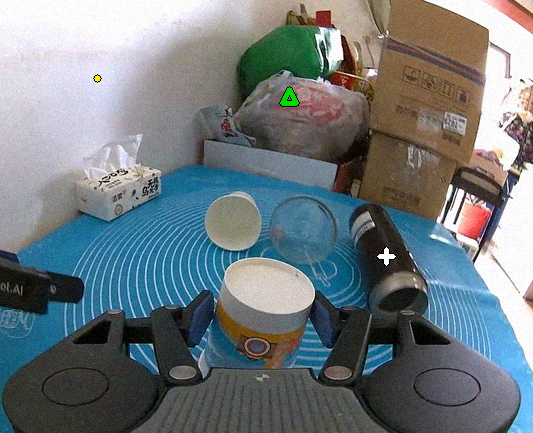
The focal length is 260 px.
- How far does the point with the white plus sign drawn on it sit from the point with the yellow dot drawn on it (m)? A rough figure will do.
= 0.48
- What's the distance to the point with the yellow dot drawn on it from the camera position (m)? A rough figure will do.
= 0.32
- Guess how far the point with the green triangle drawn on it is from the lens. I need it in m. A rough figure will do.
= 0.67
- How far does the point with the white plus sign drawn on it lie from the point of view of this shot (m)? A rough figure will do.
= 0.25
